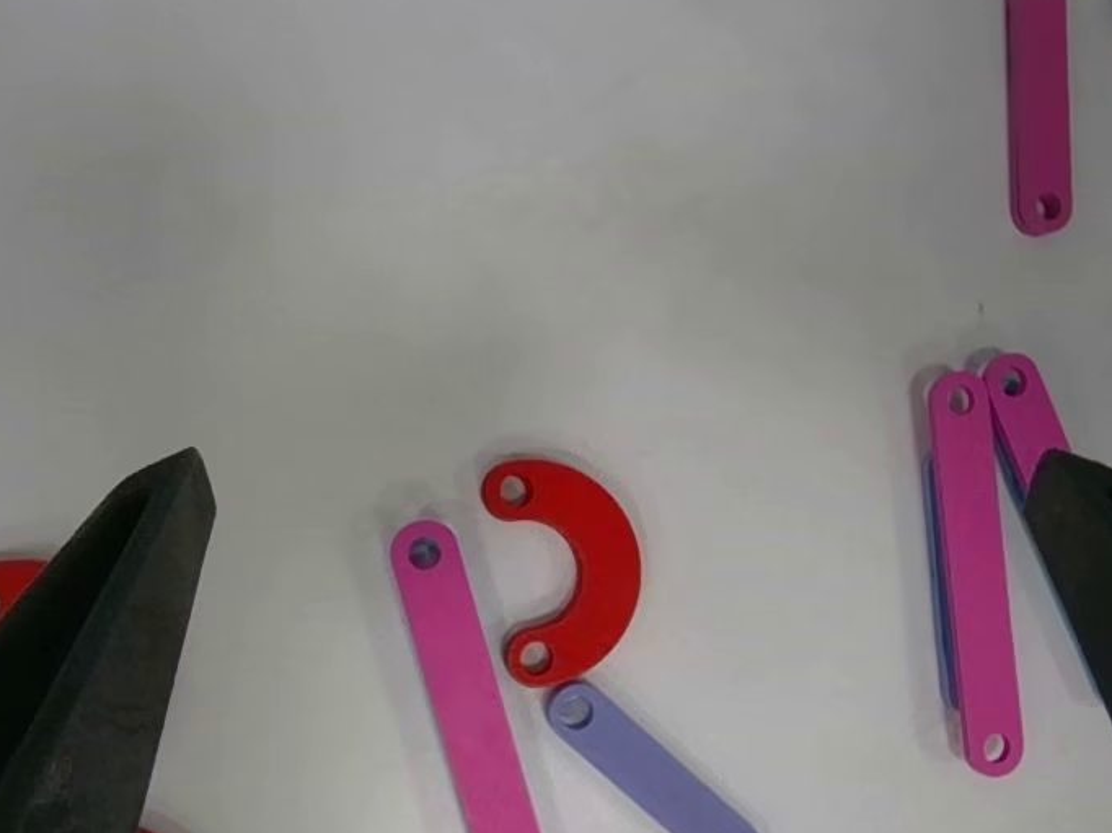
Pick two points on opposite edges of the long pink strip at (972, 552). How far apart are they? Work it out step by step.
Physical span ~ 13.0 cm
Opposite edges: (954, 372), (994, 774)
Span in the image = sqrt((994 - 954)**2 + (774 - 372)**2) = 404 px
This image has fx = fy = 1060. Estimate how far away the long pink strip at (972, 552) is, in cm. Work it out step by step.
Distance from the camera = focal length * physical span / span in the image = 1060 * 13.0 / 404 = 34.1 cm
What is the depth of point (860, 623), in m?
0.340
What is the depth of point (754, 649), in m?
0.334
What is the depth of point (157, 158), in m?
0.304
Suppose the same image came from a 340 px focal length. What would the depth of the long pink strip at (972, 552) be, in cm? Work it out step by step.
Distance from the camera = focal length * physical span / span in the image = 340 * 13.0 / 404 = 10.9 cm
